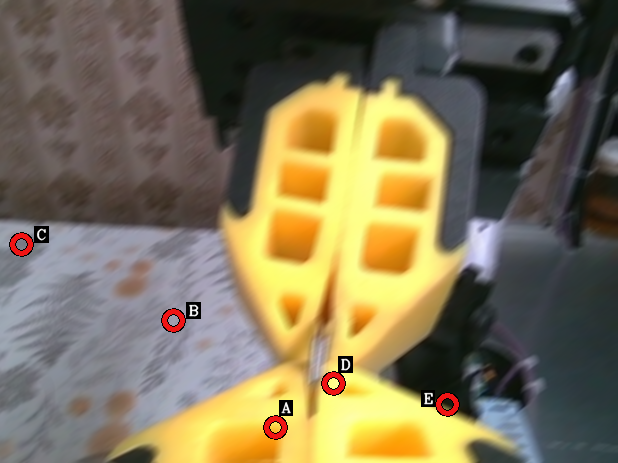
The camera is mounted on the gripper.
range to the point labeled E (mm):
488
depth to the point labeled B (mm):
591
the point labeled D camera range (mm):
83
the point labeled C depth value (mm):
704
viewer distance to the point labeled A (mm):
72
